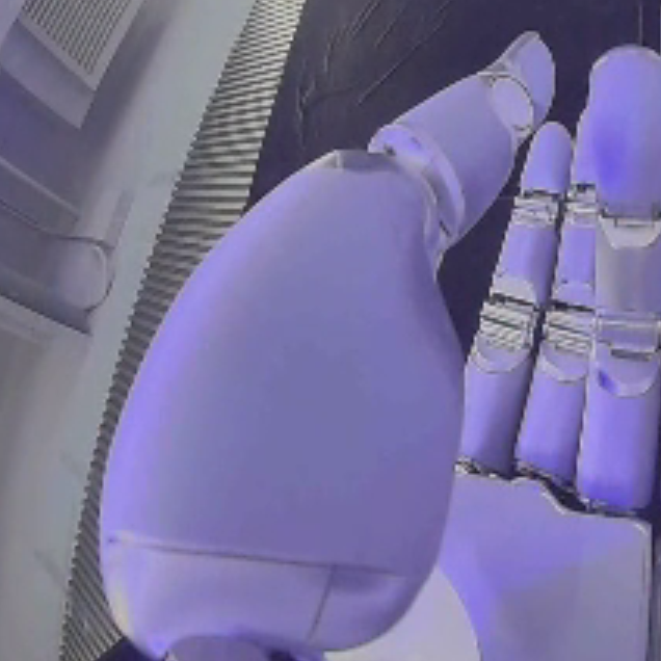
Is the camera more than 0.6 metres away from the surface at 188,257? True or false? true
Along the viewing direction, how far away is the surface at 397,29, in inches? 38.3 inches
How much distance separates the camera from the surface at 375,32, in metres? 1.016 metres
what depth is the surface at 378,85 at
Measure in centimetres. 95.6 centimetres
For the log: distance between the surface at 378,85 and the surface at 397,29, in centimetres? 15.6 centimetres
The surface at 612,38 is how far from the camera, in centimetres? 61.9 centimetres
